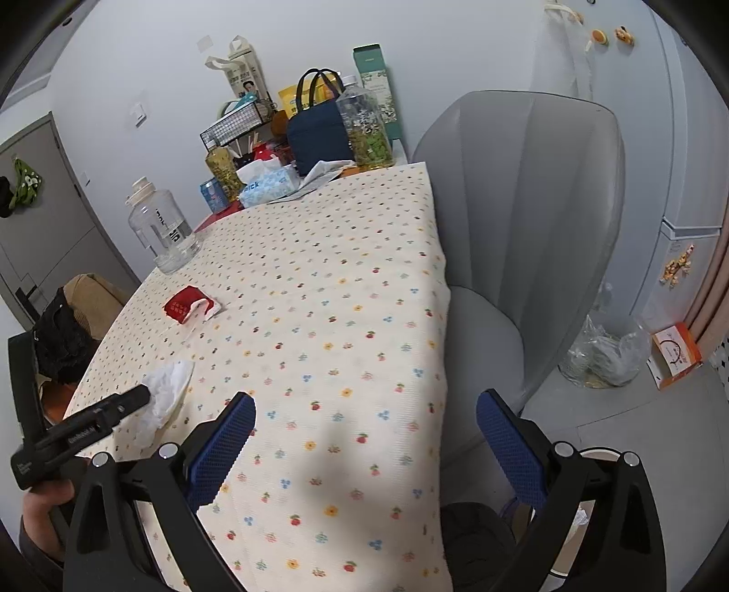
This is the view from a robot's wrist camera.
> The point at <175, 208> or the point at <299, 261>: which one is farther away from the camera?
The point at <175, 208>
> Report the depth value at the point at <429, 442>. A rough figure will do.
17 centimetres
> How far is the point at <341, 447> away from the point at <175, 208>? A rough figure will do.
59 centimetres
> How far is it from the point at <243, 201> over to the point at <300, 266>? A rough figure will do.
38 centimetres
